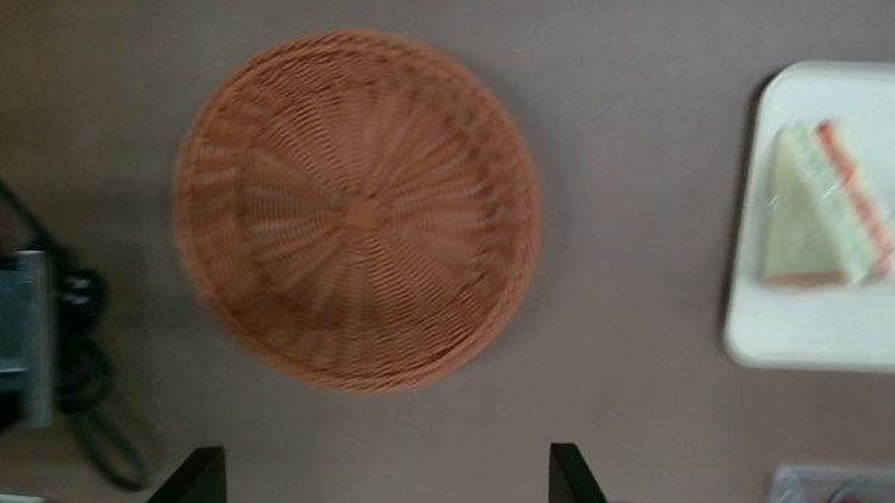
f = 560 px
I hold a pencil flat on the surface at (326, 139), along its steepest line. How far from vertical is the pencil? 88°
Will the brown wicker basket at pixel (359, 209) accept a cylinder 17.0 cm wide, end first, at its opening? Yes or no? Yes
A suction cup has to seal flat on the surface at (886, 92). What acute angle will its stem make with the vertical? 1°
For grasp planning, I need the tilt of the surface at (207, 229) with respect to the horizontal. 52°
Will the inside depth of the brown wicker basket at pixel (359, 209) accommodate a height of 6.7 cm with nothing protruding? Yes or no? No
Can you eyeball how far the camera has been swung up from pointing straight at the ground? 15°
